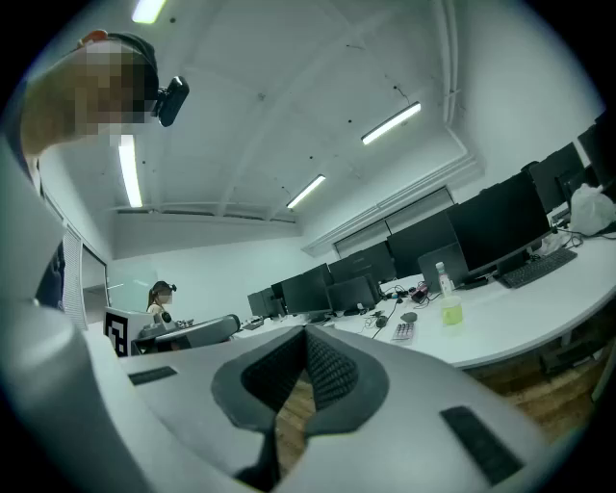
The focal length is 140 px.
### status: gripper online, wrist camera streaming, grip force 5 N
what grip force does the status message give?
the grip force is given as 5 N.

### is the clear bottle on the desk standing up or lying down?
standing upright

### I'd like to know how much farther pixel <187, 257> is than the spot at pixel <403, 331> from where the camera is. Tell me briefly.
2.03 m.

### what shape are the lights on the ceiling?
they're long, thin rectangular strips.

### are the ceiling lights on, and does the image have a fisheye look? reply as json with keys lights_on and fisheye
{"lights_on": true, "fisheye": true}

